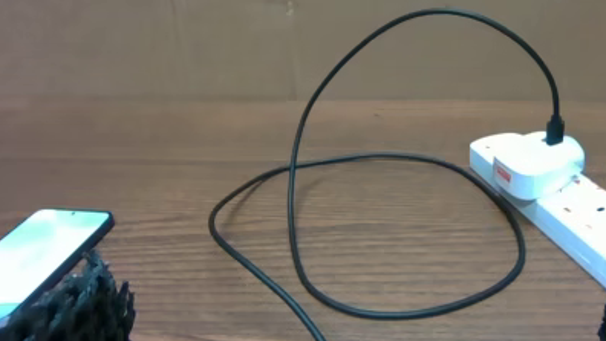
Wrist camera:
1. Measure the gap from the fingertips to the phone. Use centimetres. No need to be exact.
39 centimetres.
